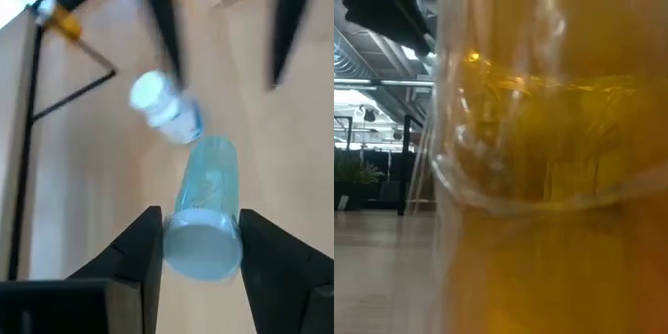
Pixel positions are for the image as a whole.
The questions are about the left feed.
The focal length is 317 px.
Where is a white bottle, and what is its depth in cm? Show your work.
Location: (166, 108)
Edges: (150, 125), (181, 95)
Size in pixels = √((181 − 150)² + (125 − 95)²) = 43 px
Real size ≈ 4.3 cm
Depth = focal length × real size ÷ size in pixels = 317 × 4.3 ÷ 43 = 31.7 cm
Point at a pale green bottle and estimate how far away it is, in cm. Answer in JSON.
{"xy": [205, 201], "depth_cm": 10.0}
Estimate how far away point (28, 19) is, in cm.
35.8
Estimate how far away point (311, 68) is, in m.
0.310
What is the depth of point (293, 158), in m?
0.294
